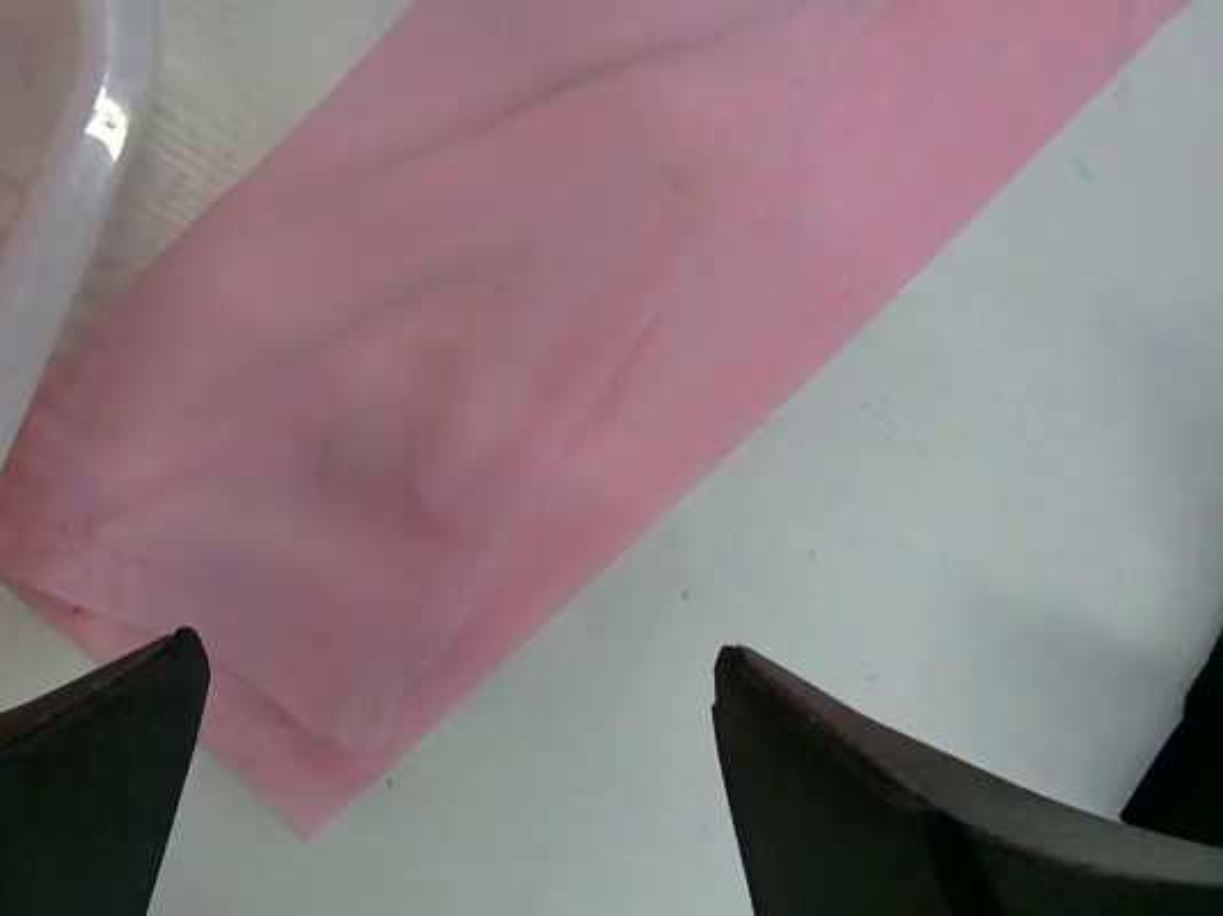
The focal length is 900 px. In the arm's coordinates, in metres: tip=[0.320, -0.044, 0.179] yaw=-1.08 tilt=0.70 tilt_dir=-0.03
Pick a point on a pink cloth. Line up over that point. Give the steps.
Pink cloth: pixel (569, 234)
Spot straight below the gripper: (282, 475)
Error right in the picture ≈ 0.100 m
Error up in the picture ≈ 0.079 m
Picture right, in the arm's axes = (cos(yaw), sin(yaw)) = (cos(-1.08), sin(-1.08)) = (0.471, -0.882)
Picture up, in the arm's axes = (-sin(yaw), cos(yaw)) = (0.882, 0.471)
Move = error right × picture right + error up × picture up = 0.100 × (0.471, -0.882) + 0.079 × (0.882, 0.471) = (0.117, -0.051) m
Target = tip + move = (0.320, -0.044) + (0.117, -0.051) = (0.437, -0.095) m
Length of the move = √(0.117² + (-0.051)²) = 0.128 m
Lined up before moving (within 0.02 m)? 0.128 ≥ 0.02, so no
